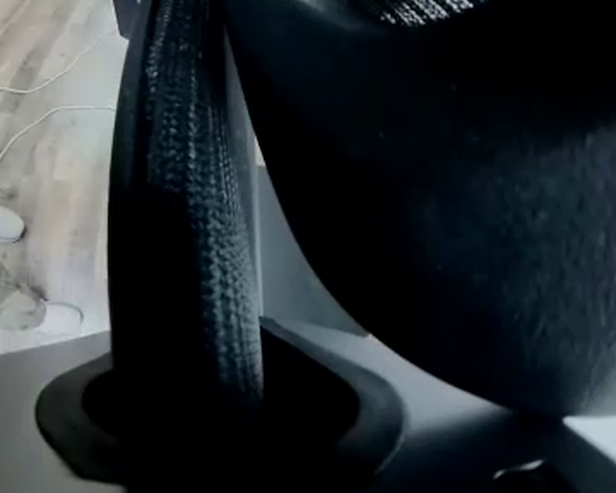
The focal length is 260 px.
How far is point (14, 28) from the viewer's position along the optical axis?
40.8 centimetres

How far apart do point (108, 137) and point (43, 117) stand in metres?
0.297

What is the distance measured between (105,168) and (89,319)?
564 mm

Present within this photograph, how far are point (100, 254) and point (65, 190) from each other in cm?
27.2

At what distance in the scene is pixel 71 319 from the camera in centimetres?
59.4

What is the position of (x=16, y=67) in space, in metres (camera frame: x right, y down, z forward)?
(-1.203, -0.728, 0.454)

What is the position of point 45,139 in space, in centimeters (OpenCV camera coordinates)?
(-95.6, -36.3, 57.2)

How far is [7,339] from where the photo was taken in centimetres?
44.8

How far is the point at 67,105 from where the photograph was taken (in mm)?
635

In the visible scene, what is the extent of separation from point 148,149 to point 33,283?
94.6cm

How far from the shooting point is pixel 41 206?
0.563 meters

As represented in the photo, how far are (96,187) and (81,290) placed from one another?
0.383 m

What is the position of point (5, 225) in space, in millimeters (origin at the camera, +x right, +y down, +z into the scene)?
(-901, -6, 447)

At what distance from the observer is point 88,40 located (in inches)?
27.51

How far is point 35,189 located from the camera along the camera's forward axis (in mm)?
547

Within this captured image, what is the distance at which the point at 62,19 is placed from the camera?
0.590 m

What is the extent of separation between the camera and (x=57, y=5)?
0.559m
